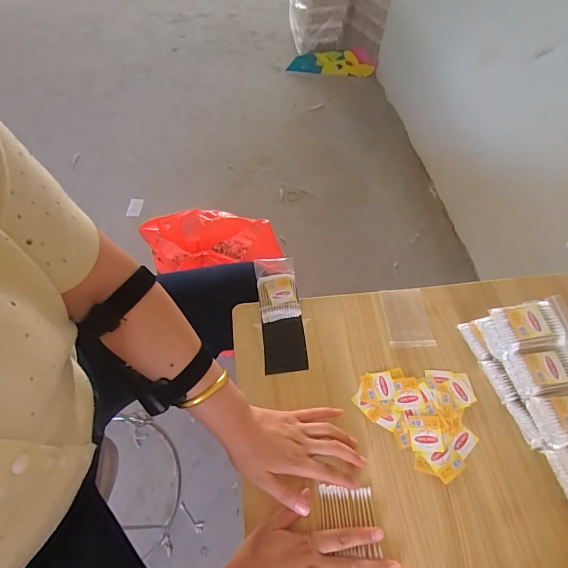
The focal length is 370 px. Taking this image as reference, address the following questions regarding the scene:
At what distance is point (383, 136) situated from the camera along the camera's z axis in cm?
162.2

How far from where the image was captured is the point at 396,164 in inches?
61.59

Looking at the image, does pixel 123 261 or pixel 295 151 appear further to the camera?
pixel 295 151

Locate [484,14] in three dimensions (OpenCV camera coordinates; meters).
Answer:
(0.708, -0.953, 1.339)

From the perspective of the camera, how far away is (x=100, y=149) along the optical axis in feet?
4.81

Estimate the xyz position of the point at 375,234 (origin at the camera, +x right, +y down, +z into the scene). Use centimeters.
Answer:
(33.8, -18.4, 138.7)

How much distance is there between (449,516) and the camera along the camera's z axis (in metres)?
0.44

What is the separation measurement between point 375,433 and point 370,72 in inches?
75.57

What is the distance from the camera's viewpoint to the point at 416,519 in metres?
0.44

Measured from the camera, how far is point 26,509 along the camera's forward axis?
8.69 inches

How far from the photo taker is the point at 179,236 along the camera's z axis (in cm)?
98.9

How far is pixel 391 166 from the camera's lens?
1557 millimetres

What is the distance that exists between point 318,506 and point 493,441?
24.6 centimetres

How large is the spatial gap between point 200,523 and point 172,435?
218 millimetres

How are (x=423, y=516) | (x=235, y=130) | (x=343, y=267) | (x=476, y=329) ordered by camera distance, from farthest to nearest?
(x=235, y=130) → (x=343, y=267) → (x=476, y=329) → (x=423, y=516)

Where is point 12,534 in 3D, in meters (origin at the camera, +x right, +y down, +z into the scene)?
(-0.156, 0.144, 0.209)

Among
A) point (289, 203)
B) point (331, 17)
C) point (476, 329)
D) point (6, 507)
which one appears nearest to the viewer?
point (6, 507)

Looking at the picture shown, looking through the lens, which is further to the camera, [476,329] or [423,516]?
[476,329]

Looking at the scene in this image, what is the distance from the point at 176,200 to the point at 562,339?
131.3 cm

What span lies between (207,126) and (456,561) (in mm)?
1679

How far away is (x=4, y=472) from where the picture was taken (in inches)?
7.87

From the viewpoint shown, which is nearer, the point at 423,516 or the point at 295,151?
the point at 423,516

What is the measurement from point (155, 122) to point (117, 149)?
263 mm
